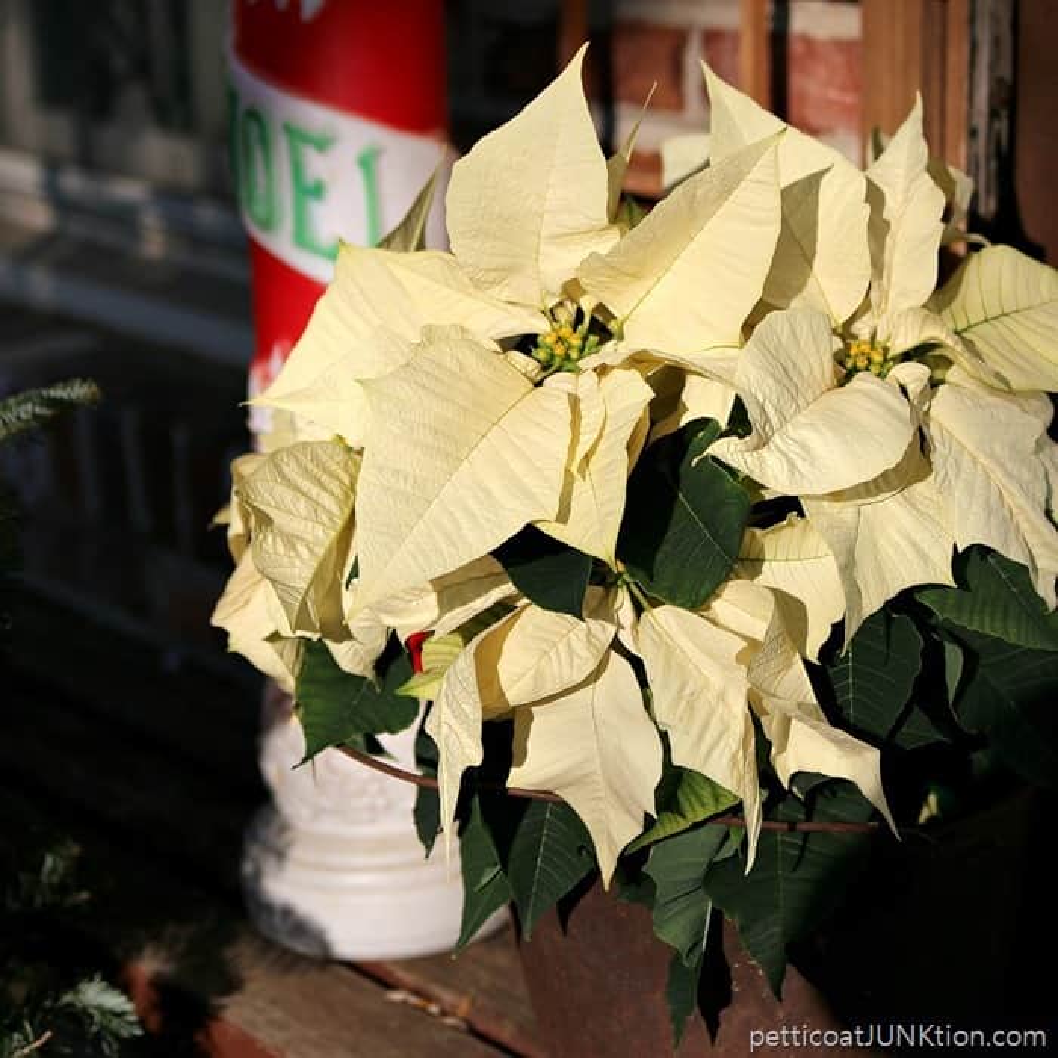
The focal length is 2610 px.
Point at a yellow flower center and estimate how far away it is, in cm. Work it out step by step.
Position in the image: (563, 346)
Edges: (531, 354), (596, 340)
Size in the image = √((596 - 531)² + (354 - 340)²) = 66 px
Actual size ≈ 3.1 cm
Distance from the camera = focal length · actual size / size in the image = 2610 · 3.1 / 66 = 122.6 cm
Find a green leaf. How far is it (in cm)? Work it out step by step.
Position in the image: (791, 878)
Edges: (742, 943), (856, 791)
Size in the image = √((856 - 742)² + (943 - 791)²) = 190 px
Actual size ≈ 9.1 cm
Distance from the camera = focal length · actual size / size in the image = 2610 · 9.1 / 190 = 125.0 cm
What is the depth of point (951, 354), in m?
1.25
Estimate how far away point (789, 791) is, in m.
1.26
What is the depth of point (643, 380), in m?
1.20
